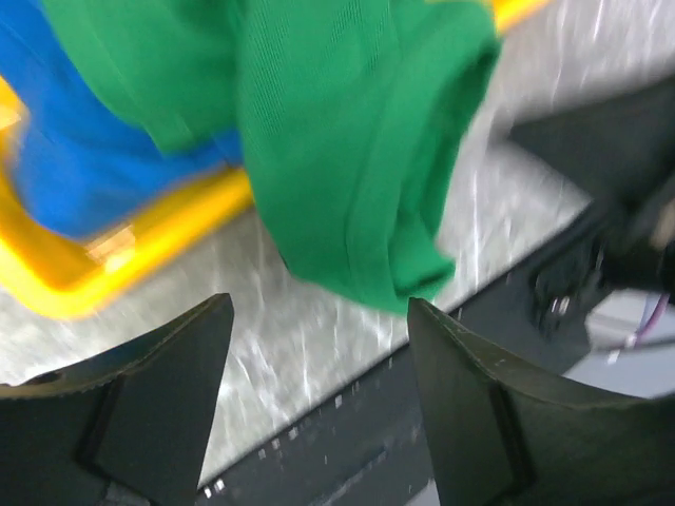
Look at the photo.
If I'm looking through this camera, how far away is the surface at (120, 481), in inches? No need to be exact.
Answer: The camera is 3 in from the surface at (120, 481).
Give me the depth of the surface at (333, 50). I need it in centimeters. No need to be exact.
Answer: I'd say 18 cm.
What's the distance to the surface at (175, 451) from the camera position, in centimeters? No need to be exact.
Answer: It's about 10 cm away.
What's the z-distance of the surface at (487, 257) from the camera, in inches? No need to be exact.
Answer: 14 in.
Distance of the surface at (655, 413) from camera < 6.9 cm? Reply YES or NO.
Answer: YES
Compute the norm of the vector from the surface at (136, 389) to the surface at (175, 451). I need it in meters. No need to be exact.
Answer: About 0.03 m.
